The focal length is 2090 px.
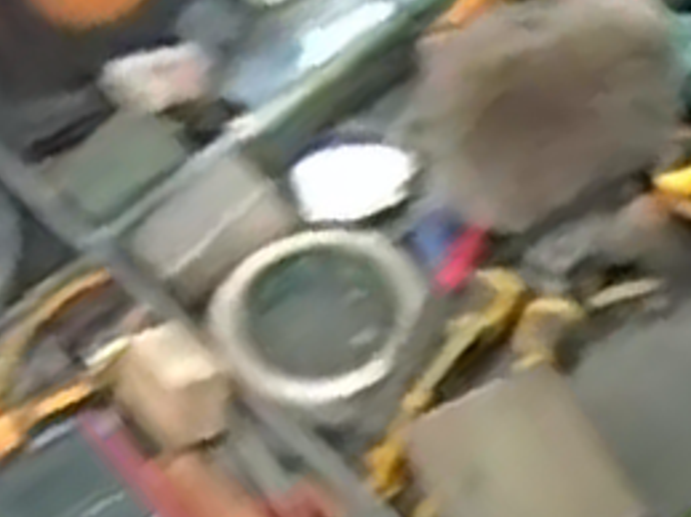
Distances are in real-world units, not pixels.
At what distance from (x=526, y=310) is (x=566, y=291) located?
0.03m

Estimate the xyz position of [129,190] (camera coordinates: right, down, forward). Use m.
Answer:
(-0.101, -0.032, 0.980)

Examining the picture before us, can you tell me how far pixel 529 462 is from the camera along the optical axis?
847mm

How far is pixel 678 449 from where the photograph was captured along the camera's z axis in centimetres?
92.1

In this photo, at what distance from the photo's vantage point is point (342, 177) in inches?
40.10

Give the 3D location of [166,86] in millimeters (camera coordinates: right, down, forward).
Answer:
(-86, -83, 1015)

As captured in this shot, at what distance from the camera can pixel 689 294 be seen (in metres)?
0.96

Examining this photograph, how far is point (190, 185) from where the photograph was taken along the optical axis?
0.99 metres

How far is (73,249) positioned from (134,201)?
0.04 metres

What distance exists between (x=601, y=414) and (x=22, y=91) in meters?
0.31

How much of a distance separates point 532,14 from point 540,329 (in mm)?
143

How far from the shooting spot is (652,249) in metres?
0.96

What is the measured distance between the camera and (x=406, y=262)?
38.20 inches

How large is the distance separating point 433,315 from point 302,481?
0.334 ft

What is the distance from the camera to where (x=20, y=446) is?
90.6cm

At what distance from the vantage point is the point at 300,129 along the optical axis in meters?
0.98

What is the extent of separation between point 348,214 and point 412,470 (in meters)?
0.16

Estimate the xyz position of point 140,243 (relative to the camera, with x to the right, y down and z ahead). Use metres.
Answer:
(-0.097, -0.007, 0.991)
